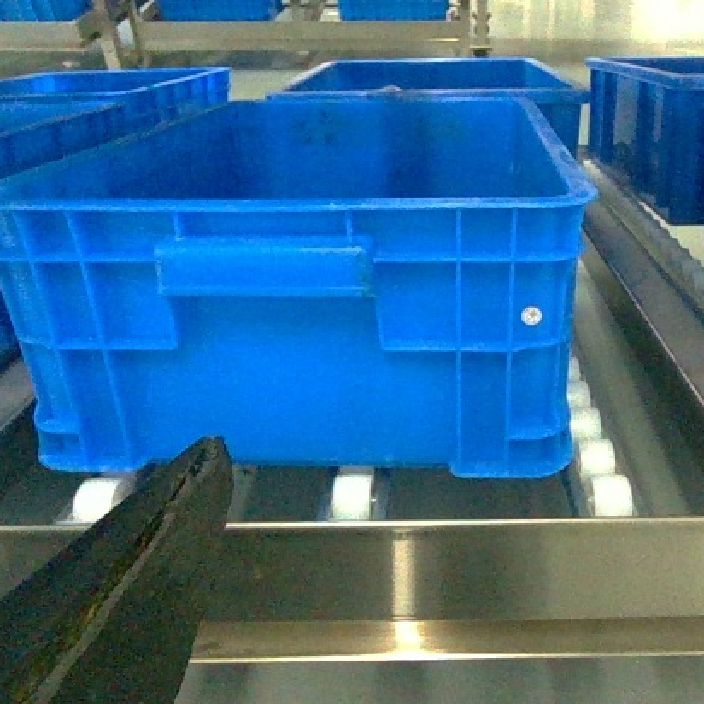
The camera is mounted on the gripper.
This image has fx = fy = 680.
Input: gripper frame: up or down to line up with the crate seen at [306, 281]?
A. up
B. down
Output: B
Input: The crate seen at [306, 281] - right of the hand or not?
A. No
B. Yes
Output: A
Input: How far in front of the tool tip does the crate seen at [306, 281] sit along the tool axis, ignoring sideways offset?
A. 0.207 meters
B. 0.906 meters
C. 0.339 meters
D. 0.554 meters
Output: A
